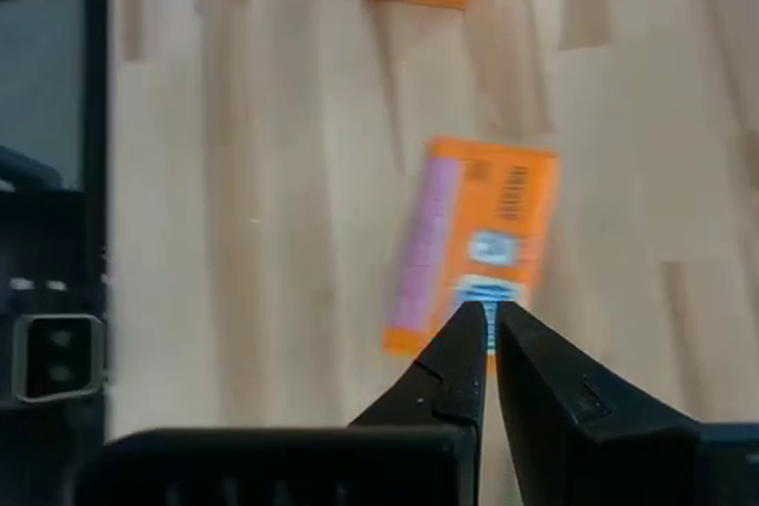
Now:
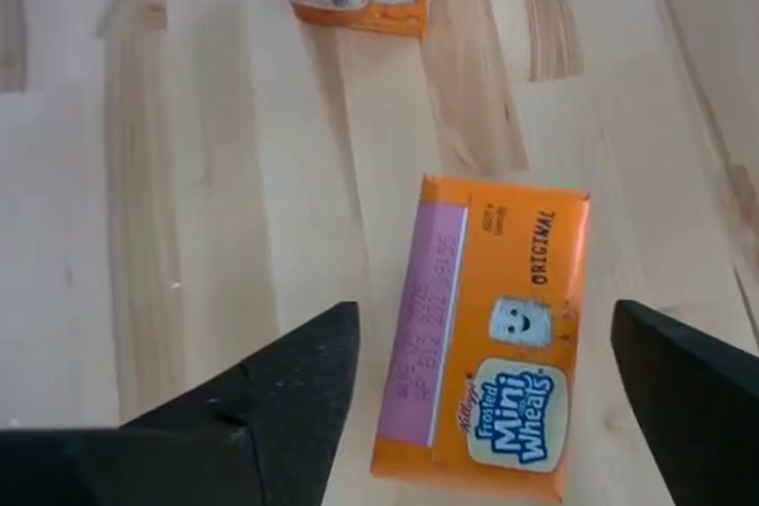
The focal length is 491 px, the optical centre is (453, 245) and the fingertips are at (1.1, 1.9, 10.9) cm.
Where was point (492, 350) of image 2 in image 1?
[470, 268]
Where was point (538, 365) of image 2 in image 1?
[503, 280]
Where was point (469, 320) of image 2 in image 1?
[454, 245]
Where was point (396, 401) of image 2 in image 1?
[401, 300]
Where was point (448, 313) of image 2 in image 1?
[440, 241]
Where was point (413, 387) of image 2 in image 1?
[413, 291]
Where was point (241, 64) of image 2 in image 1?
[311, 35]
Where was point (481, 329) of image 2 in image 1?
[463, 252]
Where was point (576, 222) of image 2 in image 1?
[542, 174]
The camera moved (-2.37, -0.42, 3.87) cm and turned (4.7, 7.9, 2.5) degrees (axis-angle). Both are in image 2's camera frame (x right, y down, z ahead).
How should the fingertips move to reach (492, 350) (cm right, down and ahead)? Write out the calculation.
In image 1: (470, 268)
Lens distortion: small
Without the rotation = (470, 268) rotated by (-4.7, -7.9, -2.5) degrees = (404, 310)
Shift in x = 404 - 492 = -88 px
Pixels from centre = 404 - 453 = -49 px
Depth = (focal length * move right - pixels from centre * move ahead) / shift = (491 * (-2.37) - (-49) * 3.87) / (-88) = (-1163.67 - (-189.63)) / (-88) = -974.04 / (-88) = 11.1 cm
Right of the camera = (x - centre x) * depth / focal length = (492 - 453) * 11.1 / 491 = 0.9 cm
Down from the camera = (y - centre y) * depth / focal length = (350 - 245) * 11.1 / 491 = 2.4 cm
From the fingertips = (right, down, depth) - fingertips = (0.9, 2.4, 11.1) - (1.1, 1.9, 10.9) = (-0.2, 0.5, 0.2) cm
Between the fingers? yes
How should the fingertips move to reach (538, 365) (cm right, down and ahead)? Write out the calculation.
In image 1: (503, 280)
Lens distortion: small
Without the rotation = (503, 280) rotated by (-4.7, -7.9, -2.5) degrees = (438, 320)
Shift in x = 438 - 538 = -100 px
Pixels from centre = 438 - 453 = -15 px
Depth = (focal length * move right - pixels from centre * move ahead) / shift = (491 * (-2.37) - (-15) * 3.87) / (-100) = (-1163.67 - (-58.05)) / (-100) = -1105.62 / (-100) = 11.1 cm
Right of the camera = (x - centre x) * depth / focal length = (538 - 453) * 11.1 / 491 = 1.9 cm
Down from the camera = (y - centre y) * depth / focal length = (365 - 245) * 11.1 / 491 = 2.7 cm
From the fingertips = (right, down, depth) - fingertips = (1.9, 2.7, 11.1) - (1.1, 1.9, 10.9) = (0.8, 0.8, 0.2) cm
Between the fingers? yes
